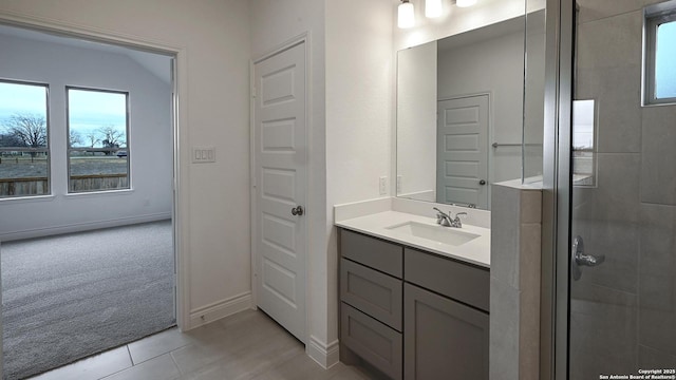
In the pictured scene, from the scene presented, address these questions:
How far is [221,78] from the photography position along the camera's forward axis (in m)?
2.45

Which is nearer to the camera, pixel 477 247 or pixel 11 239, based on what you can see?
pixel 477 247

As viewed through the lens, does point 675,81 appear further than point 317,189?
No

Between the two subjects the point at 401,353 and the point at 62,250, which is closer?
the point at 401,353

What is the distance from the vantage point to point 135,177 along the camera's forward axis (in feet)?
18.6

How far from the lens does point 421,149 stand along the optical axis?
217 centimetres

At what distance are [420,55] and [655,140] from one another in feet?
4.58

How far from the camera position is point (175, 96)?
2273 mm

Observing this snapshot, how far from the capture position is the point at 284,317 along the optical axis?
232 cm

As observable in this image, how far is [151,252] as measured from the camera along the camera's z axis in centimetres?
412

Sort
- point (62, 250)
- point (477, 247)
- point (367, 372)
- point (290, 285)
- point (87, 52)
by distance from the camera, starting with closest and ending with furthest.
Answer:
point (477, 247) → point (367, 372) → point (290, 285) → point (62, 250) → point (87, 52)

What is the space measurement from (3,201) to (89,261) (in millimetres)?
2014

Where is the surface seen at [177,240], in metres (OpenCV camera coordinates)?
(-1.15, 0.36, 2.34)

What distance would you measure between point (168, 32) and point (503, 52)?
2111 millimetres

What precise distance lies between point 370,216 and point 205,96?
1.48 meters

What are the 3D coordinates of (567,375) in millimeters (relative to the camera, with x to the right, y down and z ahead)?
(707, 571, 1000)

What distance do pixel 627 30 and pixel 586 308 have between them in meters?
0.89

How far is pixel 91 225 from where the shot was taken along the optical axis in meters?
5.23

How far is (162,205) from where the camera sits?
6.01 m

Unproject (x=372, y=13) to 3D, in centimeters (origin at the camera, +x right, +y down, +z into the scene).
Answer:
(22, -114, 210)

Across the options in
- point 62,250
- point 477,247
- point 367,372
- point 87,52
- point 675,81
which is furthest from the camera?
point 87,52

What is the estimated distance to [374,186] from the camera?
7.23ft

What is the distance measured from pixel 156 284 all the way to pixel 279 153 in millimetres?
1964
